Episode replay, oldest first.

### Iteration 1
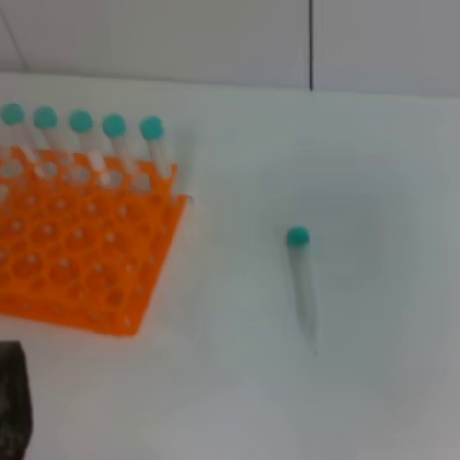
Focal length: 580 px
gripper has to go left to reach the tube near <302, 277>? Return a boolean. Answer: false

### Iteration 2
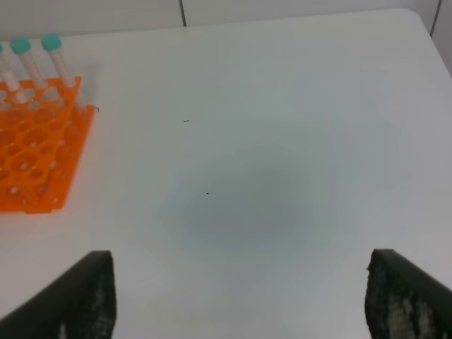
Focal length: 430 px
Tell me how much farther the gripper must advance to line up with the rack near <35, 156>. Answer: The approach depth from the fingertips to the rack near <35, 156> is about 33.3 cm.
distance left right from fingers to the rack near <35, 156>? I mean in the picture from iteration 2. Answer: The sideways correction needed to align the end effector with the rack near <35, 156> is 19.4 cm to the left.
